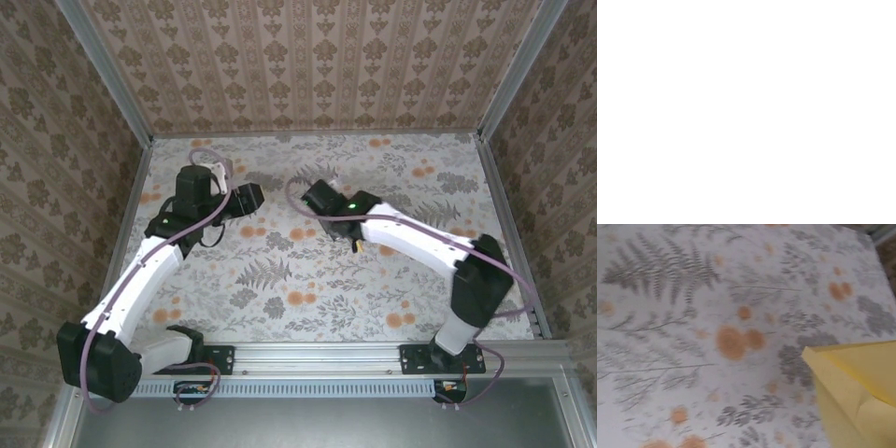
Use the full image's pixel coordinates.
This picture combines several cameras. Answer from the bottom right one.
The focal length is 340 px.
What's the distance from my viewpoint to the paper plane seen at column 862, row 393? Its depth is about 26.2 cm.
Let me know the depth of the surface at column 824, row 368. Close to 27.5 cm.
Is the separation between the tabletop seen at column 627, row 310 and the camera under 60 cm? yes
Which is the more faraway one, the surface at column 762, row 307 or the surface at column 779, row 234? Farther: the surface at column 779, row 234
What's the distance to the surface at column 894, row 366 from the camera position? 24.6 cm.
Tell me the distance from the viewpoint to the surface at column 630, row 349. I'd say 34.5 cm.
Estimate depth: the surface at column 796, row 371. I'd estimate 48.1 cm.
